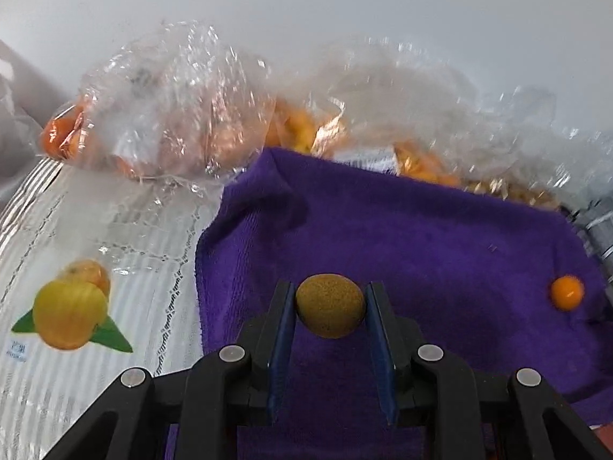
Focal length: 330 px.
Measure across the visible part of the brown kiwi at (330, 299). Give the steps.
Actual size ≈ 2.4 cm
Endpoints: (330, 274), (330, 339)
Apparent size = 339 - 274 = 65 px
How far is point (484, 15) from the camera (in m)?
0.29
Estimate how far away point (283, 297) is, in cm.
10.4
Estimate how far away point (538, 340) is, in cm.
20.8
